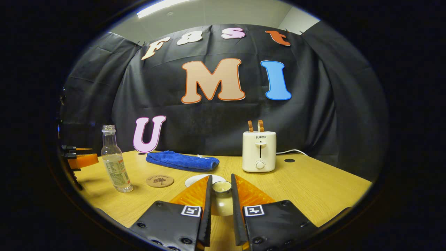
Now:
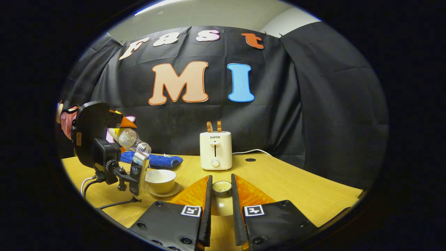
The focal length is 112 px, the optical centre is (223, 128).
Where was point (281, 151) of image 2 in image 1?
[316, 151]
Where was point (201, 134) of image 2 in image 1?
[245, 134]
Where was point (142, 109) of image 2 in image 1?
[174, 108]
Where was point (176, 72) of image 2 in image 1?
[209, 70]
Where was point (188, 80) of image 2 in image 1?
[222, 77]
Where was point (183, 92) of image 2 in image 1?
[218, 90]
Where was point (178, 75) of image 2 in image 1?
[211, 72]
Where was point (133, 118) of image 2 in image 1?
[164, 118]
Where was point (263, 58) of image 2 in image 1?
[293, 55]
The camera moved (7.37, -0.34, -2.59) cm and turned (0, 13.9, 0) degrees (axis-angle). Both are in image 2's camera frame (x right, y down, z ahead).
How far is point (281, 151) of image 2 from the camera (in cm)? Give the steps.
In image 1: (316, 151)
Lens distortion: too large to triangulate
Depth by eye ≈ 78.1 cm
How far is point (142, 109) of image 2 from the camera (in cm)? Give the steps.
In image 1: (174, 108)
Lens distortion: too large to triangulate
Depth by eye ≈ 63.8 cm
